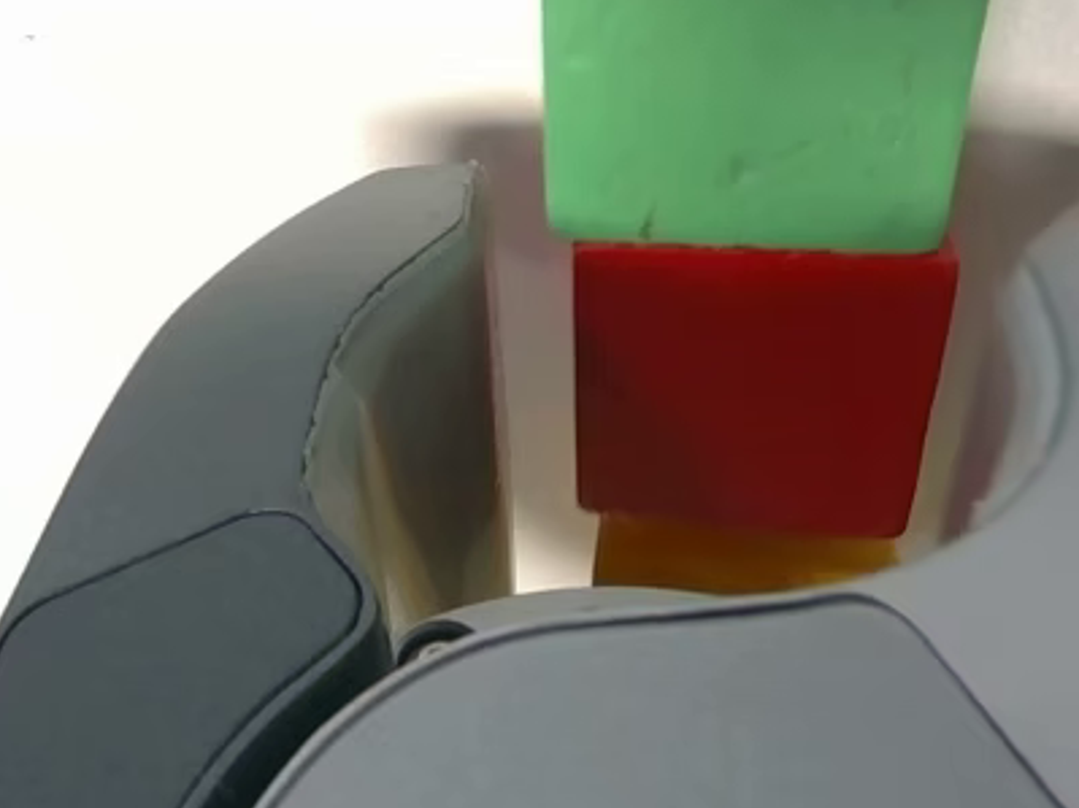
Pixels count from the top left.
The breadth of the red cube is about 3.8 cm.
From the lens, the red cube is about 11.5 cm away.
